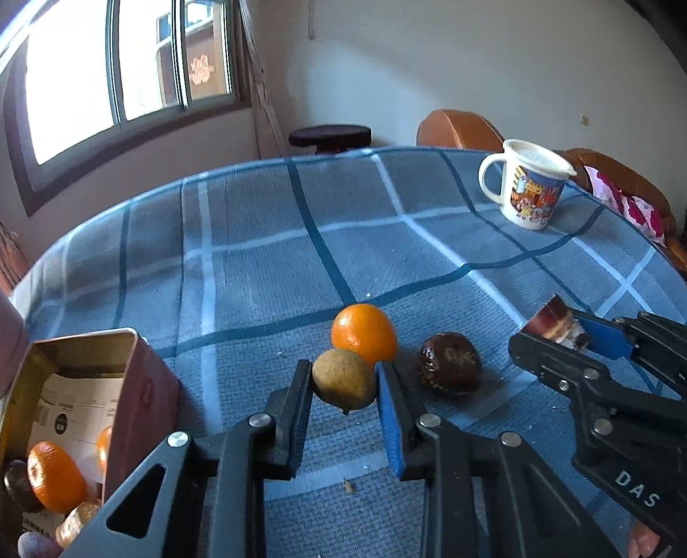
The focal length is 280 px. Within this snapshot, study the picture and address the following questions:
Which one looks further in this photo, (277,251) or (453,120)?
(453,120)

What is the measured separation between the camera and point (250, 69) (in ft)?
5.39

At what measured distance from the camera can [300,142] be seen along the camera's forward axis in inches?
71.35

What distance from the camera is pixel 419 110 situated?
196.1 cm

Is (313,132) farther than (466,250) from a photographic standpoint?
Yes

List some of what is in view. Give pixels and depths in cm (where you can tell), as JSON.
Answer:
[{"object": "small tan-brown fruit", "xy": [343, 379], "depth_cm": 10.1}, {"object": "dark stool", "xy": [329, 135], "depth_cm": 176.7}, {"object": "open pink tin", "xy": [77, 414]}, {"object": "blue checked tablecloth", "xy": [271, 240], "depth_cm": 25.3}, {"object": "cartoon-print mug", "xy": [528, 188], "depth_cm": 26.0}, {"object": "dark brown wrinkled fruit", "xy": [450, 362], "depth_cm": 12.8}]

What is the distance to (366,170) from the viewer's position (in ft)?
1.01

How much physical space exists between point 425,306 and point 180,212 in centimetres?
26.2

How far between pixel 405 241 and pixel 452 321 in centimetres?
10.2

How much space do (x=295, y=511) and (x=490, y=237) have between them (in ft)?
0.98

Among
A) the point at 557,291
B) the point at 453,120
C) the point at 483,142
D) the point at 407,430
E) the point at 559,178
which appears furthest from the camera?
the point at 453,120

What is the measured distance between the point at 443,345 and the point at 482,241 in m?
0.17

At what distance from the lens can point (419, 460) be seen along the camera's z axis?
0.207ft

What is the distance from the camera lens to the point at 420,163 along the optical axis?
0.32 m

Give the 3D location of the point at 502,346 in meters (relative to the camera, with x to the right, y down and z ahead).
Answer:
(0.105, 0.043, 0.156)

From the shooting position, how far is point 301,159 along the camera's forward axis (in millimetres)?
306

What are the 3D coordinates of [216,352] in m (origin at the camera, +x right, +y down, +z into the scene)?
(-0.083, 0.047, 0.161)

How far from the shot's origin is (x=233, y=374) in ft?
0.49
